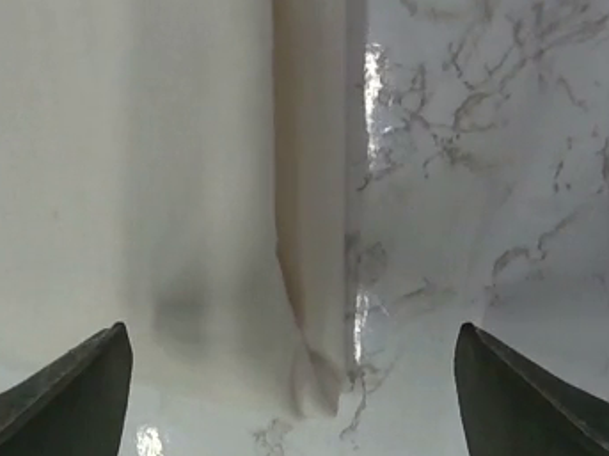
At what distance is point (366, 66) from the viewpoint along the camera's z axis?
0.151 metres

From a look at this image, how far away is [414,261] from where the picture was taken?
15.9 centimetres

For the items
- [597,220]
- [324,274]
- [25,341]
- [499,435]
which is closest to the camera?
[499,435]

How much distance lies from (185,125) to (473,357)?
0.266 ft

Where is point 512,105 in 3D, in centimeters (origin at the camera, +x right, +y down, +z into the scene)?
(4.2, -2.5, 14.1)

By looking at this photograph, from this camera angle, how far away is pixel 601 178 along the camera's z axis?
0.137 meters

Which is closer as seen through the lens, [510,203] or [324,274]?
[510,203]

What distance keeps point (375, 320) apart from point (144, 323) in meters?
0.057

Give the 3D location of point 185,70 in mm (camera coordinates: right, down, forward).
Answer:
(-27, -35, 157)

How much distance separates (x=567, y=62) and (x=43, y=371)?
4.41 inches

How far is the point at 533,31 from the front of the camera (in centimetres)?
13.6

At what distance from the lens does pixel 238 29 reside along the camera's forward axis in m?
0.150

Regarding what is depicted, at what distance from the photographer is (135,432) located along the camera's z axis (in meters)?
0.212

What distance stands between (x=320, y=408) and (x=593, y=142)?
9.2 cm

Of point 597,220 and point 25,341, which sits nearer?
point 597,220

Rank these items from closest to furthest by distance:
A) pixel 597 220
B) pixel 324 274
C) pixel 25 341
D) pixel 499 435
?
pixel 499 435, pixel 597 220, pixel 324 274, pixel 25 341

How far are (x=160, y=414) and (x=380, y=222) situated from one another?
9.5 centimetres

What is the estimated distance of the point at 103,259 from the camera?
6.85 inches

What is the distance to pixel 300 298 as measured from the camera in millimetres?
170

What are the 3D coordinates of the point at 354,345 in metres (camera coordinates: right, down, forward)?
(0.012, 0.029, 0.171)

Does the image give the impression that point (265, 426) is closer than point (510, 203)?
No

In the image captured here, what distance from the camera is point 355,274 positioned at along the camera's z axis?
16.6cm

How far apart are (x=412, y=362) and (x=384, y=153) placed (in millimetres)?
51
